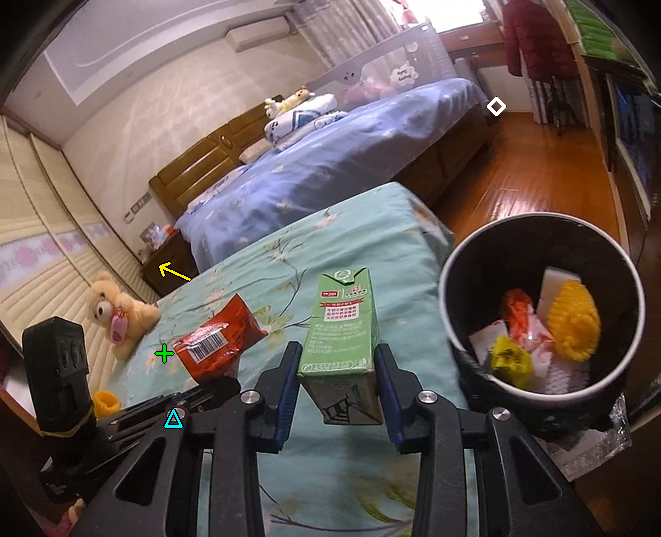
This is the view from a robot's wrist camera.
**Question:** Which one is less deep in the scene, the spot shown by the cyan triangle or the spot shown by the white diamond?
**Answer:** the spot shown by the cyan triangle

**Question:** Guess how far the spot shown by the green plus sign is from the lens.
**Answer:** 38 centimetres

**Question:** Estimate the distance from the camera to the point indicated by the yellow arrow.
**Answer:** 185 centimetres

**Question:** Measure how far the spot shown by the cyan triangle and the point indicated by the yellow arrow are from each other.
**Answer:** 232 centimetres

